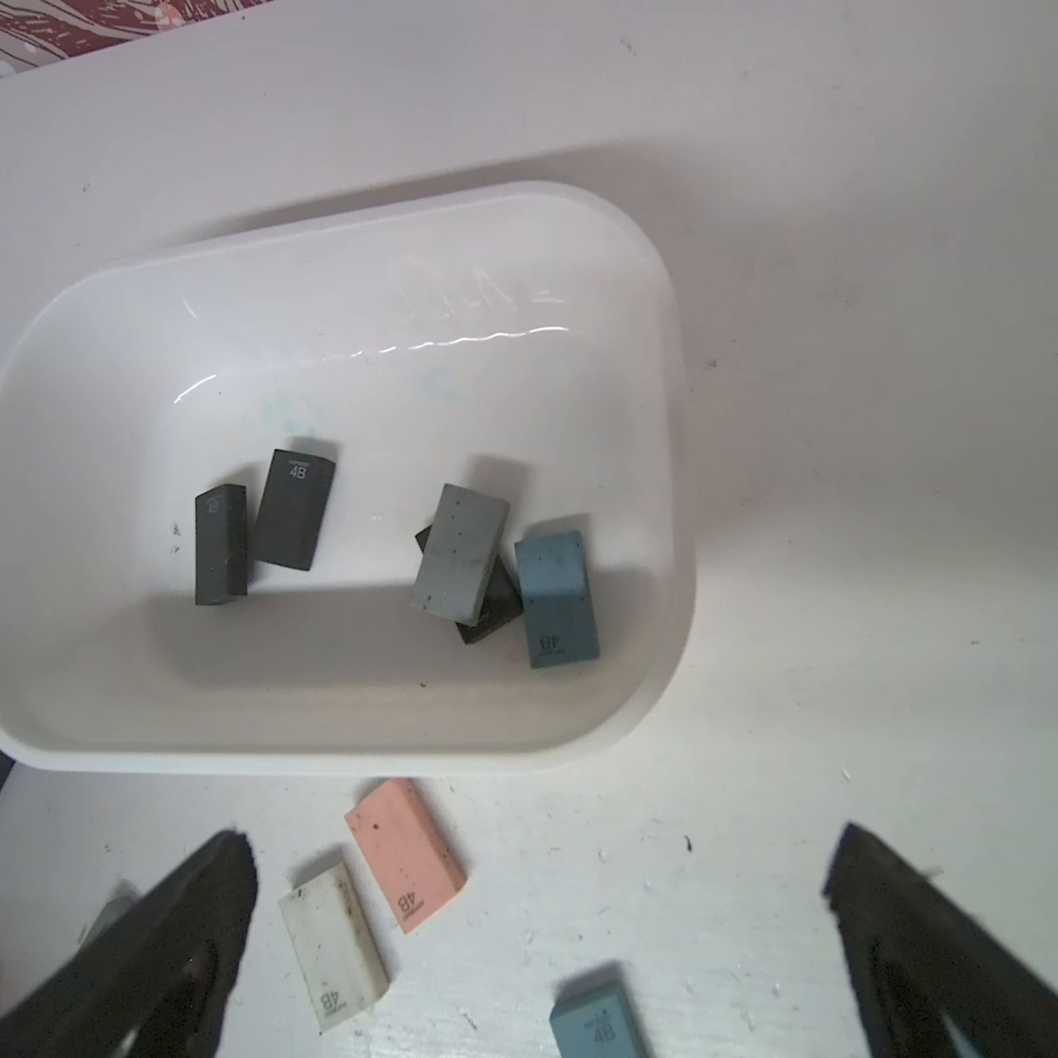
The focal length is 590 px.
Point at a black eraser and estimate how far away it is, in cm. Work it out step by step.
Position in the image: (297, 482)
Edges: (260, 501), (322, 516)
Apparent size = √((322 - 260)² + (516 - 501)²) = 64 px
True size ≈ 2.7 cm
Distance = focal length · true size / apparent size = 590 · 2.7 / 64 = 24.9 cm
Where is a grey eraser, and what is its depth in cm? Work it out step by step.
Position in the image: (467, 526)
Edges: (426, 545), (493, 564)
Apparent size = √((493 - 426)² + (564 - 545)²) = 70 px
True size ≈ 2.6 cm
Distance = focal length · true size / apparent size = 590 · 2.6 / 70 = 21.9 cm
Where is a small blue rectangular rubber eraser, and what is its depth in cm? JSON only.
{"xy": [591, 1023], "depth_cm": 19.2}
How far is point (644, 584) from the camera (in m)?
0.22
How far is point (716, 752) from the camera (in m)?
0.21
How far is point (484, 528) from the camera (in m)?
0.21
